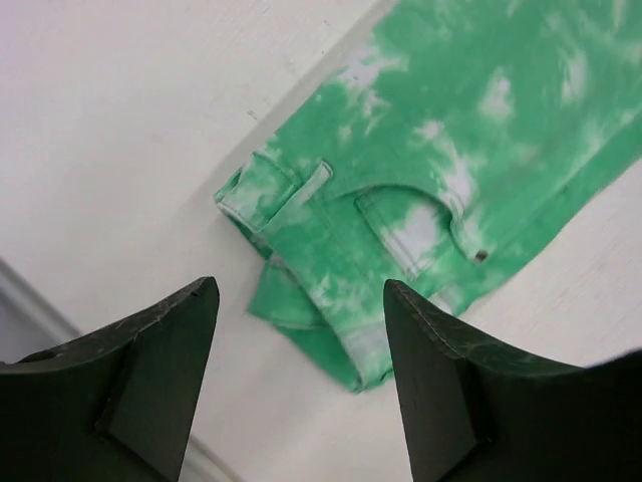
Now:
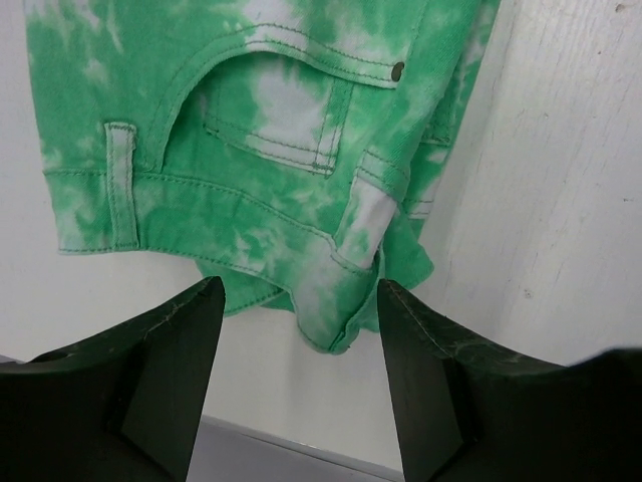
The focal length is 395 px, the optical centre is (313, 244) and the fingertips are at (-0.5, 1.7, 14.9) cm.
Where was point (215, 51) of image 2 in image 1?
[415, 180]
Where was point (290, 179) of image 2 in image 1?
[385, 265]
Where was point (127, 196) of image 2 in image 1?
[295, 208]
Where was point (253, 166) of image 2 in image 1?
[366, 241]
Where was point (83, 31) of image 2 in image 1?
[358, 111]
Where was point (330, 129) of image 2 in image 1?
[429, 257]
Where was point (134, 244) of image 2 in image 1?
[269, 237]
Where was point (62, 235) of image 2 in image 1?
[241, 202]
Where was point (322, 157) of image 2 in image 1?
[415, 268]
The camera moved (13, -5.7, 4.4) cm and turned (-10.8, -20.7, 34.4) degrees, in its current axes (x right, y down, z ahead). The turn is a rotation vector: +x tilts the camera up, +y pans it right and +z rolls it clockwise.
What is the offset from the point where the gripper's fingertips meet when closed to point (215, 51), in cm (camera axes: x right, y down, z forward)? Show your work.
Same point in image 1: (415, 180)
Lens distortion: small
With the camera's turn undone = (415, 180) rotated by (10.8, 20.7, -34.4) degrees = (498, -20)
Shift in x = 498 - 215 = 283 px
Pixels from centre = 498 - 313 = 185 px
Depth = (focal length * move right - pixels from centre * move ahead) / shift = (395 * 13 - 185 * 4.4) / 283 = (5135 - 814) / 283 = 4321 / 283 = 15.3 cm
Right of the camera = (x - centre x) * depth / focal length = (215 - 313) * 15.3 / 395 = -3.8 cm
Down from the camera = (y - centre y) * depth / focal length = (51 - 244) * 15.3 / 395 = -7.5 cm
Offset = (right, down, depth) - fingertips = (-3.8, -7.5, 15.3) - (-0.5, 1.7, 14.9) = (-3.3, -9.2, 0.4) cm
If I closed now, would that point be between the fingertips? no
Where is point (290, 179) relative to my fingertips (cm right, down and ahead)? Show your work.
Same point in image 1: (385, 265)
Lens distortion: small
With the camera's turn undone = (385, 265) rotated by (10.8, 20.7, -34.4) degrees = (520, 93)
Shift in x = 520 - 290 = 230 px
Pixels from centre = 520 - 313 = 207 px
Depth = (focal length * move right - pixels from centre * move ahead) / shift = (395 * 13 - 207 * 4.4) / 230 = (5135 - 910.8) / 230 = 4224.2 / 230 = 18.4 cm
Right of the camera = (x - centre x) * depth / focal length = (290 - 313) * 18.4 / 395 = -1.1 cm
Down from the camera = (y - centre y) * depth / focal length = (179 - 244) * 18.4 / 395 = -3.0 cm
Offset = (right, down, depth) - fingertips = (-1.1, -3.0, 18.4) - (-0.5, 1.7, 14.9) = (-0.6, -4.7, 3.5) cm
If I closed now, would that point be between the fingertips? no
